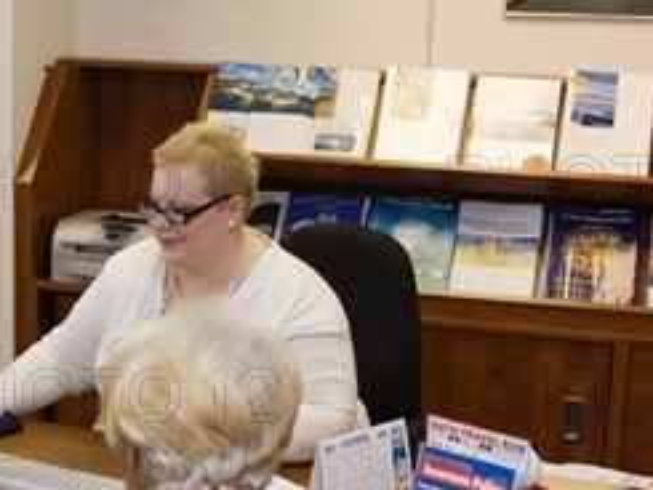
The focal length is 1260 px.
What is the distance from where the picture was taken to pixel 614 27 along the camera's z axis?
3947 millimetres

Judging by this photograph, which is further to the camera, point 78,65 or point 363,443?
point 78,65

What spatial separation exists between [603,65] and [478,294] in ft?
2.80

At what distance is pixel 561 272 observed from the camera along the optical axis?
3721 mm

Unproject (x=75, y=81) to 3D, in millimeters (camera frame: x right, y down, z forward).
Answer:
(-826, -543, 4107)

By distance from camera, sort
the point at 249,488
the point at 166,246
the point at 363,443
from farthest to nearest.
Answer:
the point at 166,246 → the point at 363,443 → the point at 249,488

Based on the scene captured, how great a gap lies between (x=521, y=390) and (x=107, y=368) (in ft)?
7.46

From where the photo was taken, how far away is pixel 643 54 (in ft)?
12.9

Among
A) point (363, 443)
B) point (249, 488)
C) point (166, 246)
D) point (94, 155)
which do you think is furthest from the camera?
point (94, 155)

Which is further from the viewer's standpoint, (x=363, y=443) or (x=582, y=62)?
(x=582, y=62)

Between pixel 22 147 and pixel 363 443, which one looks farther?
pixel 22 147

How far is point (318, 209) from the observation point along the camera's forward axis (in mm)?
3942

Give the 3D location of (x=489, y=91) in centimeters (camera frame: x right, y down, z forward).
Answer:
(48, -46, 389)

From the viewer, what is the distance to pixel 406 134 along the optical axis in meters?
3.82

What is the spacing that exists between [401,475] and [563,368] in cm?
163

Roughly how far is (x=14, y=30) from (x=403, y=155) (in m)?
1.24

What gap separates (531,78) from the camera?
392 centimetres

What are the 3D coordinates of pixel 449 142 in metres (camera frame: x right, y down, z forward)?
(0.36, -0.30, 3.78)

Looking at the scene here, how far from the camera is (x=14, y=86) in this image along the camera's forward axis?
383cm

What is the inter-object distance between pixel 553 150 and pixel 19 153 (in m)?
1.62

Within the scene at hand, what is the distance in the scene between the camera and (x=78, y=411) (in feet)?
13.1

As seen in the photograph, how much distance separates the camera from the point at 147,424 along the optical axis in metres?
1.41

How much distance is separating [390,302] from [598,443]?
1.03 metres
